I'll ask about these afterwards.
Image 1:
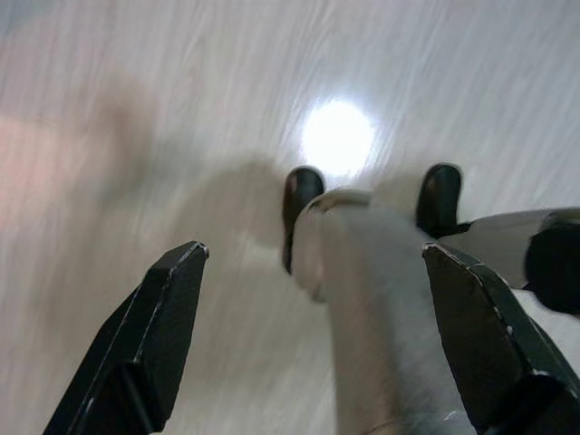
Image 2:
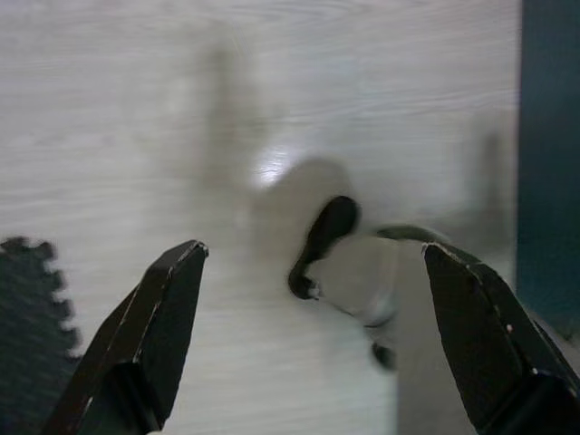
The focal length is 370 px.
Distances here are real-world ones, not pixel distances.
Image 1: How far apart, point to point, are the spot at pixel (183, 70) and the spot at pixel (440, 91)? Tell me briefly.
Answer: It's about 0.434m.
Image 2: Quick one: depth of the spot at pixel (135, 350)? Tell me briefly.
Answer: Its depth is about 0.067m.
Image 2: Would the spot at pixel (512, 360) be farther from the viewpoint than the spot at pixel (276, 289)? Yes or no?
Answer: No.
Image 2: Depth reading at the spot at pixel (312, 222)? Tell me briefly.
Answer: Depth: 0.595m.
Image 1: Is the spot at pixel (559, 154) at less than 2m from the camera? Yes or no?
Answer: Yes.
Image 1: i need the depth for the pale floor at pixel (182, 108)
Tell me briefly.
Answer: Maybe 0.598m.
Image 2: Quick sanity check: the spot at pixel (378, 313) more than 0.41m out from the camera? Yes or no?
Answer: No.
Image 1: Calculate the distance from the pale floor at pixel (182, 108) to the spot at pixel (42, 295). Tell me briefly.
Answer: Approximately 0.403m.
